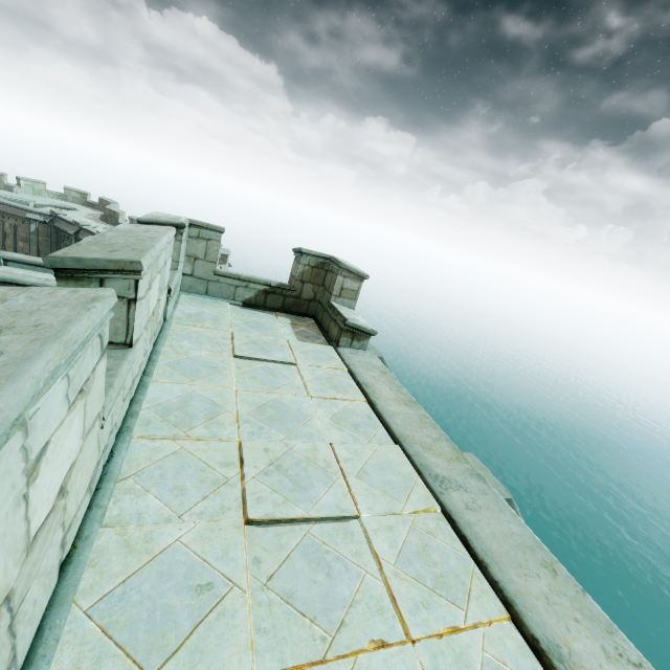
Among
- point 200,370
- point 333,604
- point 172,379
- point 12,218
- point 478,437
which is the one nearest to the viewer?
point 333,604

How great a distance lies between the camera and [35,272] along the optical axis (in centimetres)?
1741

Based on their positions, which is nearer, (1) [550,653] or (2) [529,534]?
(1) [550,653]

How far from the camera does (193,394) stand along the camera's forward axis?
3.55 m

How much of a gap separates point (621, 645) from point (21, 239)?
40.8 metres

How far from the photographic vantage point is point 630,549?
145 feet

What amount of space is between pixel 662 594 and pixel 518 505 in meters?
18.0

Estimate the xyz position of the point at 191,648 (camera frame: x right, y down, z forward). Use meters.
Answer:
(-0.71, 1.54, 1.65)

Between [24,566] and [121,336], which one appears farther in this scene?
[121,336]

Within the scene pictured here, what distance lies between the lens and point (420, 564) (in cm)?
247

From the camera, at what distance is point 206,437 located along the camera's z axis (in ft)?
9.93

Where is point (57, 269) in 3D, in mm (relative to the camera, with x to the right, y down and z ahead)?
(-2090, -492, 2520)

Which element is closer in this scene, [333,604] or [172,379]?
[333,604]

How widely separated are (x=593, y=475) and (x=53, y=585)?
8758 cm

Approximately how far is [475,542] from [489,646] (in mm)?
715

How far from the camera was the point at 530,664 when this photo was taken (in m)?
2.07

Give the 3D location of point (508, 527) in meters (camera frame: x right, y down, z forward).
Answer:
(1.56, 1.73, 3.02)

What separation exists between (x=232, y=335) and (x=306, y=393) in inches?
66.8

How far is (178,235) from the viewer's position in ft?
17.7

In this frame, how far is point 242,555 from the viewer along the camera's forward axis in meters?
2.14

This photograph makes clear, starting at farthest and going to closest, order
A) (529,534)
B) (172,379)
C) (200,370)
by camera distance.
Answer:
(200,370), (172,379), (529,534)

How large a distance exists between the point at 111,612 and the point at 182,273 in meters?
5.47

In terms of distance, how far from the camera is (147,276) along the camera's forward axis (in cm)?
291
